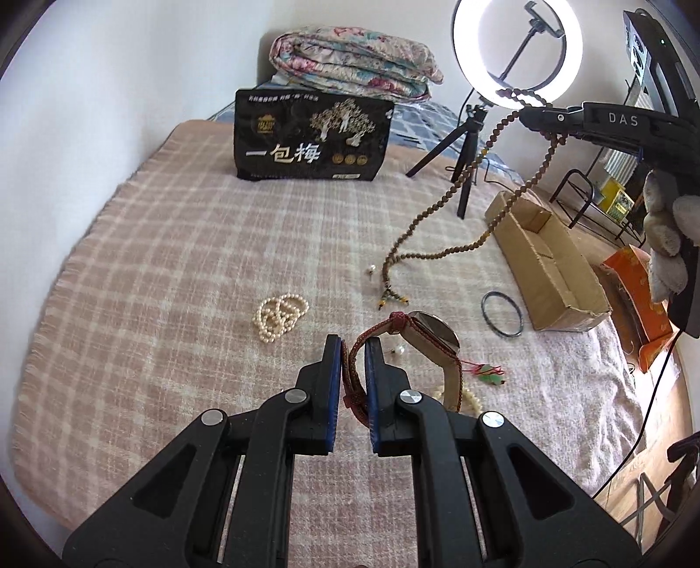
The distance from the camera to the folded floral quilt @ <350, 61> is 86 centimetres.
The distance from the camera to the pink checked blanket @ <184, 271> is 25 centimetres.
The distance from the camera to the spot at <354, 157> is 40 centimetres.
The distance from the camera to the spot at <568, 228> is 144 centimetres.
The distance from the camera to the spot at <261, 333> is 23 centimetres.
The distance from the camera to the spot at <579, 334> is 32 centimetres.
